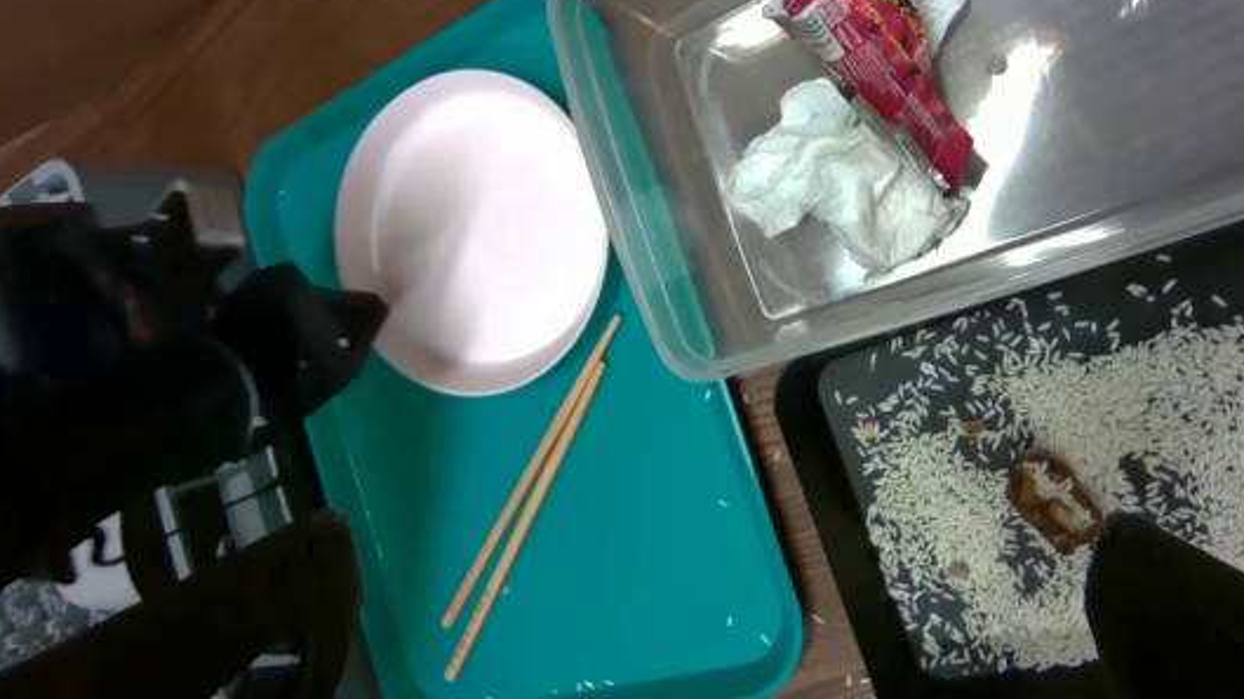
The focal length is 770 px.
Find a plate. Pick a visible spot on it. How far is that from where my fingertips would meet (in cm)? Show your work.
Where the fingertips would meet: pixel (718, 552), depth: about 9.5 cm
Plate: pixel (469, 212), depth: about 46.6 cm
Ahead = object depth - fingertip depth = 46.6 - 9.5 = 37.1 cm
Right of the fingertips: about -15.3 cm
Down from the fingertips: about -7.1 cm
Distance = sqrt(ahead^2 + right^2 + down^2) = sqrt(37.1^2 + (-15.3)^2 + (-7.1)^2) = 40.8 cm
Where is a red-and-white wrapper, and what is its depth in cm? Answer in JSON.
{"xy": [850, 15], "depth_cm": 34.8}
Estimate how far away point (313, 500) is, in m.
0.507
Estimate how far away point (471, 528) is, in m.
0.478
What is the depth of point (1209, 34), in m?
0.314
